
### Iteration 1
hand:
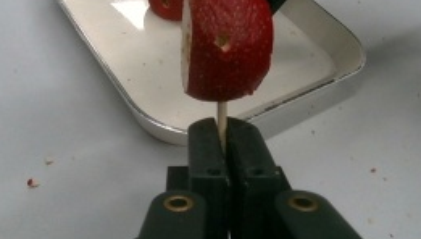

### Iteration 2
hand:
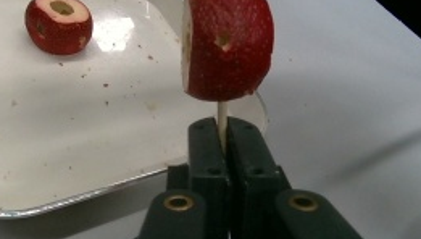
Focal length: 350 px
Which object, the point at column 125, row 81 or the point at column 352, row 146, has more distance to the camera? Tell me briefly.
The point at column 352, row 146 is further.
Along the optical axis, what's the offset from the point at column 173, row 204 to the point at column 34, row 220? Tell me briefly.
5.1 cm more distance.
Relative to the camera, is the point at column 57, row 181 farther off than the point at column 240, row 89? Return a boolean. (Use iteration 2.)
true
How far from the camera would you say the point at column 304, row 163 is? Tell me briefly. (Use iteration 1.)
I'd say 16.9 cm.
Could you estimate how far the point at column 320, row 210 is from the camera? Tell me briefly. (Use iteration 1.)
It's 6.7 cm away.
